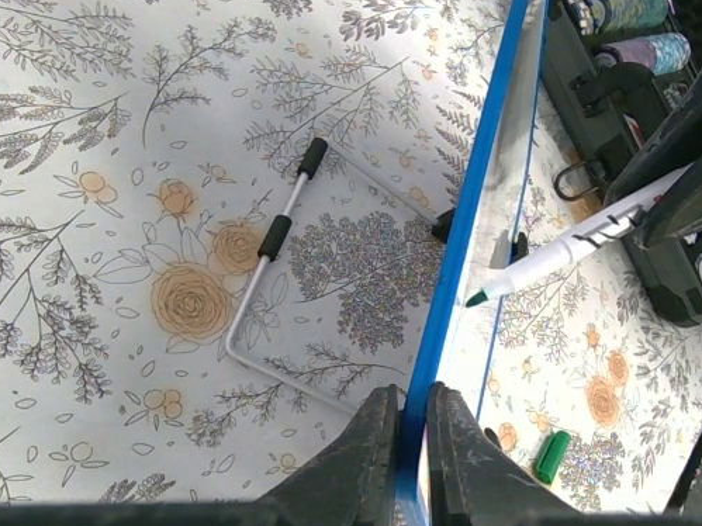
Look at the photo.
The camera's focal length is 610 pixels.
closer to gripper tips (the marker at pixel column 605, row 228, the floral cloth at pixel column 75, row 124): the marker
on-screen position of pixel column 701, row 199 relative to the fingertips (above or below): above
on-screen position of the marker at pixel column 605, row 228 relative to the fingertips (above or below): above
